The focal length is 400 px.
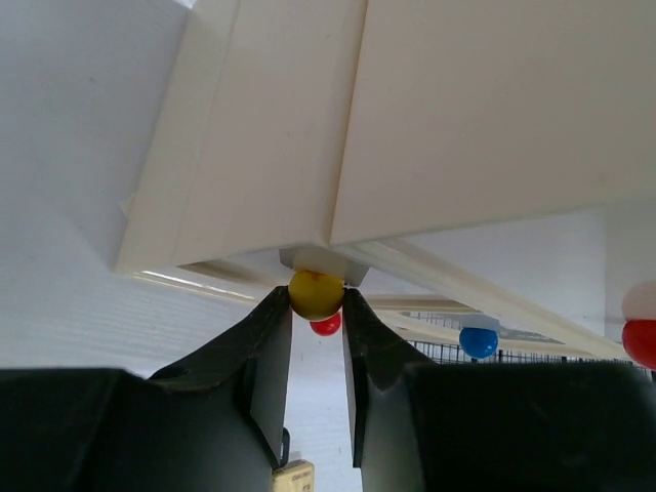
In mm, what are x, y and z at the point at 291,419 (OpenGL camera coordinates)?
(-26, -112, -267)

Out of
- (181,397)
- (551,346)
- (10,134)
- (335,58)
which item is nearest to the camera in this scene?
(181,397)

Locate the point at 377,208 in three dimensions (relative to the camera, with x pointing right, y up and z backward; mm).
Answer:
(9, 8, -78)

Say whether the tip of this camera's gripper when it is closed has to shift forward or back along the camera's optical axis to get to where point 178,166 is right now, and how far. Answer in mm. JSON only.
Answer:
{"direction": "forward", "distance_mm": 22}

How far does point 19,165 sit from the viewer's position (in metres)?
0.181

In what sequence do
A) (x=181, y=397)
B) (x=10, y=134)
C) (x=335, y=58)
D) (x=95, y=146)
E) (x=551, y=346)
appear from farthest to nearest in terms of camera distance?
1. (x=551, y=346)
2. (x=95, y=146)
3. (x=10, y=134)
4. (x=335, y=58)
5. (x=181, y=397)

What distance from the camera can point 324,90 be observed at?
0.098 m

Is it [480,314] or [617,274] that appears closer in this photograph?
[617,274]

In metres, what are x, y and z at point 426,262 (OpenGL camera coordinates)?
(0.023, -0.003, -0.095)

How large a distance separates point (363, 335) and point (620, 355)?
182mm

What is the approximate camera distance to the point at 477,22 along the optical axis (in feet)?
0.234

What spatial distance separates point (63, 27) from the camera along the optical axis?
0.197 metres

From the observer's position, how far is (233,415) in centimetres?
6.7

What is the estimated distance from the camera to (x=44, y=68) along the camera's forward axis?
0.190 m

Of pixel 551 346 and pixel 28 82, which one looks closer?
pixel 28 82

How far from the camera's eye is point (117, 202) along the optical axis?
0.207m

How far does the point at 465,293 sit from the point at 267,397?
63 mm

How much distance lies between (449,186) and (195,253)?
0.092m

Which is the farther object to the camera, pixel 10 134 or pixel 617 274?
pixel 10 134

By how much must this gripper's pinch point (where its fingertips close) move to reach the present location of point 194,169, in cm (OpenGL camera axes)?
(-4.7, 4.8, -0.6)

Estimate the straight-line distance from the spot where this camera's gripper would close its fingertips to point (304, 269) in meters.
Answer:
0.023

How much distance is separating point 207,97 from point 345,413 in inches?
9.37

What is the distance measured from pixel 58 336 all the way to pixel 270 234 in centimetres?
14.7

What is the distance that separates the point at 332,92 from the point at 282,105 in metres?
0.022

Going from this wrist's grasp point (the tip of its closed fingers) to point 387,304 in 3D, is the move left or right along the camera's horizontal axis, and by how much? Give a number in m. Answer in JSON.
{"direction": "right", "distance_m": 0.029}

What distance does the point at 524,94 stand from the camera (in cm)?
6.1

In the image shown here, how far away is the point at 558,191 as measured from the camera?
54mm
